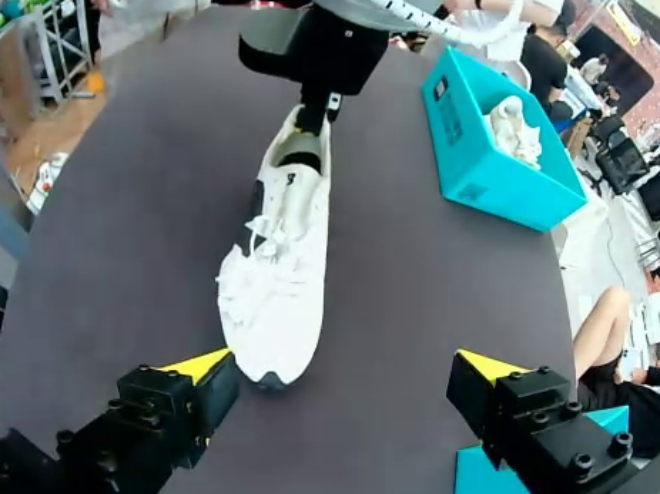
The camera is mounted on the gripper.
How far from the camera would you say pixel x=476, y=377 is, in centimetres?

8.6 centimetres

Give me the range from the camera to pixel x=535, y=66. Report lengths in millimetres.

1235 millimetres

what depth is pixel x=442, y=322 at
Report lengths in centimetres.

39.1 centimetres

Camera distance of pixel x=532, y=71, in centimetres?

127.5 centimetres

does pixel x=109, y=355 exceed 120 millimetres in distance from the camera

yep

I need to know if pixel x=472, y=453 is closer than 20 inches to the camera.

yep

